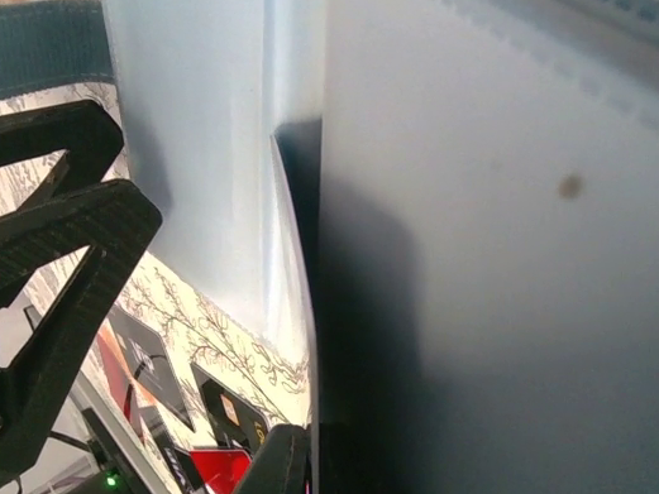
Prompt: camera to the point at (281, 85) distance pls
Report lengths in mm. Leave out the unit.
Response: 88

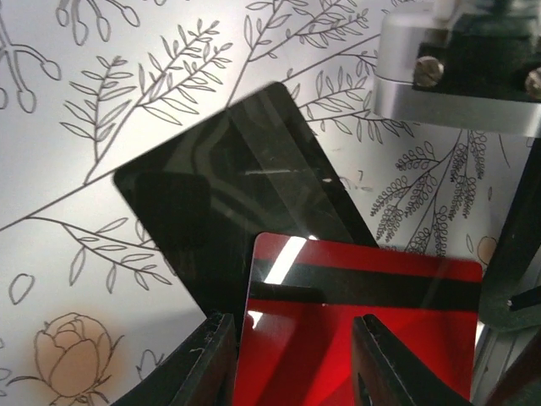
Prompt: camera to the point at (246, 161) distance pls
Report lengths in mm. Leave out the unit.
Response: 103

